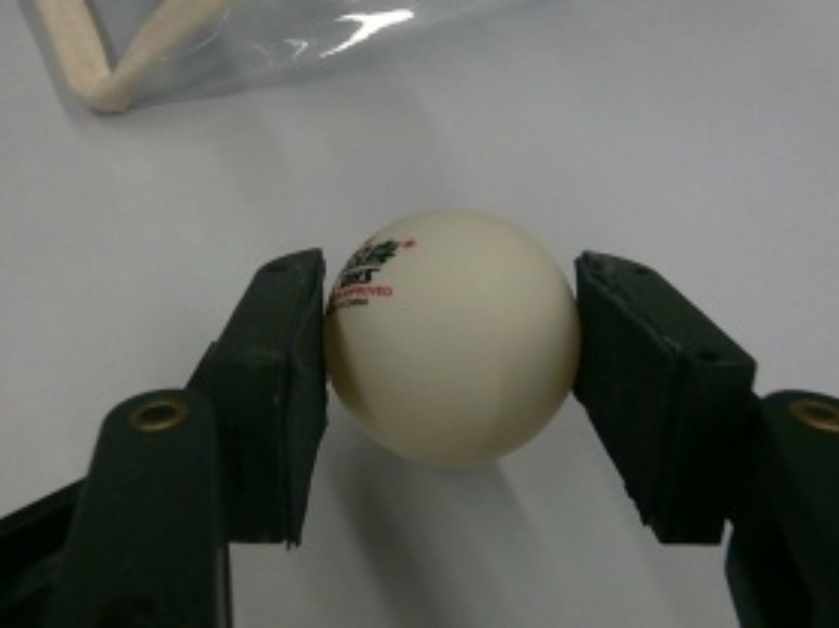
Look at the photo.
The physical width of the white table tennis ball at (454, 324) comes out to 3.4 cm.
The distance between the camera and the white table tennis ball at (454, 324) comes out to 8.1 cm.
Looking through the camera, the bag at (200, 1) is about 13.6 cm away.
